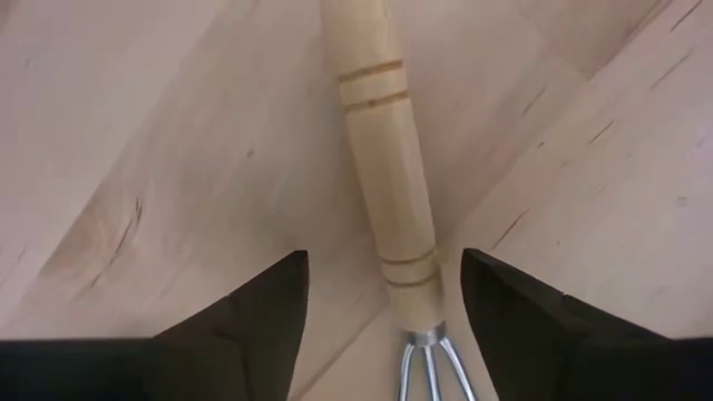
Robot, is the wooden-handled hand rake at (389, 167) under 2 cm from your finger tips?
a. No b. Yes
a. No

